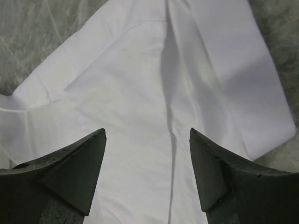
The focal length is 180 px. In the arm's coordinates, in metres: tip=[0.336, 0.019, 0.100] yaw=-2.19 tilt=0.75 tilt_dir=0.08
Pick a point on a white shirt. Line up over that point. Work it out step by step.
White shirt: at (154, 84)
Spot straight below the gripper: (189, 105)
Error right in the image ≈ -0.047 m
Error up in the image ≈ 0.022 m
Image right, in the arm's axes = (cos(yaw), sin(yaw)) = (cos(-2.19), sin(-2.19)) = (-0.580, -0.814)
Image up, in the arm's axes = (-sin(yaw), cos(yaw)) = (0.814, -0.580)
Move = error right × image right + error up × image up = -0.047 × (-0.580, -0.814) + 0.022 × (0.814, -0.580) = (0.045, 0.025) m
New position = tip + move = (0.336, 0.019) + (0.045, 0.025) = (0.381, 0.044) m
Length of the move = √(0.045² + 0.025²) = 0.051 m
Lined up already (within 0.02 m)? 0.051 ≥ 0.02, so no
